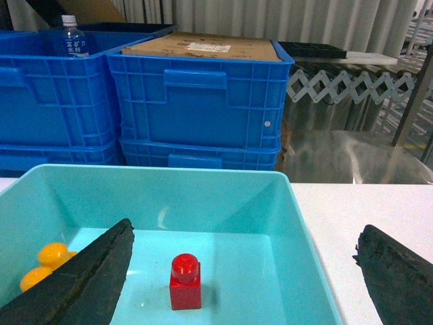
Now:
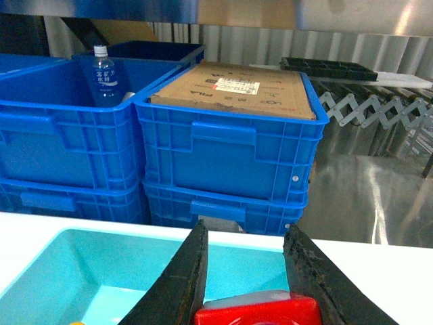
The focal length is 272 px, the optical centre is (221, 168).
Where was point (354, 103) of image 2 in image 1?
[326, 79]
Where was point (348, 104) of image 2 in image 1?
[320, 81]
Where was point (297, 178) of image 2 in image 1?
[269, 123]
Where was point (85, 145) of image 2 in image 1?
[57, 99]
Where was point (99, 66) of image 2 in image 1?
[69, 36]
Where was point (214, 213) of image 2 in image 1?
[191, 165]
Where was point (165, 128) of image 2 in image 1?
[138, 79]
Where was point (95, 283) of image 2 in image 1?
[75, 225]
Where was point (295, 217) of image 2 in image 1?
[269, 164]
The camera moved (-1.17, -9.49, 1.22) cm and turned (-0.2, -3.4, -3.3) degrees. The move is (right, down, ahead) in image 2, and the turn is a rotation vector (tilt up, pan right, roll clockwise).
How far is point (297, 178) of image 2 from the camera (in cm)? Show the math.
In image 1: (269, 123)
Lens distortion: small
Without the rotation = (269, 123) rotated by (0.2, 3.4, 3.3) degrees = (288, 125)
Shift in y = 125 − 178 = -53 px
Pixels from centre = 125 − 168 = -43 px
Depth = (focal length × move down − pixels from centre × move ahead) / shift = (272 × (-9.49) − (-43) × 1.22) / (-53) = (-2581.28 − (-52.46)) / (-53) = -2528.82 / (-53) = 47.7 cm
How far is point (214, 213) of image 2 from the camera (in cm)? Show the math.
In image 1: (191, 165)
Lens distortion: small
Without the rotation = (191, 165) rotated by (0.2, 3.4, 3.3) degrees = (207, 163)
Shift in y = 163 − 213 = -50 px
Pixels from centre = 163 − 168 = -5 px
Depth = (focal length × move down − pixels from centre × move ahead) / shift = (272 × (-9.49) − (-5) × 1.22) / (-50) = (-2581.28 − (-6.1)) / (-50) = -2575.18 / (-50) = 51.5 cm
